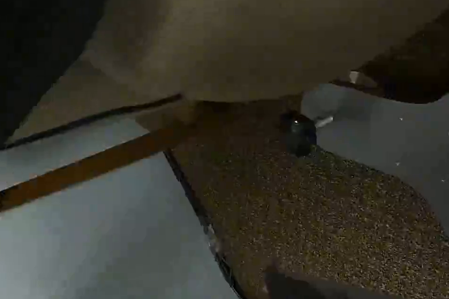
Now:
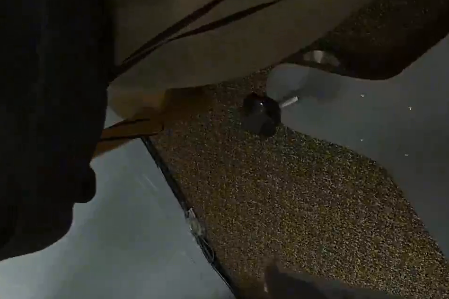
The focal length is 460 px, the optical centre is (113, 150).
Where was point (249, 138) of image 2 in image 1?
[276, 156]
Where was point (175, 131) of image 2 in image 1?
[200, 146]
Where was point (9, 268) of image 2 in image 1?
[22, 275]
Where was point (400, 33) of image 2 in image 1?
[440, 58]
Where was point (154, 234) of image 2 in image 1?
[172, 249]
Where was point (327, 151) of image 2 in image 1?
[357, 173]
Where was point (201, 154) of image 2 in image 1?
[225, 170]
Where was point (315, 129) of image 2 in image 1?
[349, 150]
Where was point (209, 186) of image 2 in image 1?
[231, 203]
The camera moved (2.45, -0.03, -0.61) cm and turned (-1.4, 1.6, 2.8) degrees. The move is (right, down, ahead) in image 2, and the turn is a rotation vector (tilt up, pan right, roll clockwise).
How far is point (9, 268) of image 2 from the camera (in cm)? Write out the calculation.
Match in image 1: (22, 275)
Lens distortion: small
With the camera's turn undone = (22, 275) rotated by (1.4, -1.6, -2.8) degrees = (15, 268)
Disparity in x = 15 - 9 = 6 px, too small to triangulate
Depth ≈ 107.7 cm
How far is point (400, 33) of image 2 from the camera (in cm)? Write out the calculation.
Match in image 1: (440, 58)
Lens distortion: too large to triangulate
Depth ≈ 53.0 cm
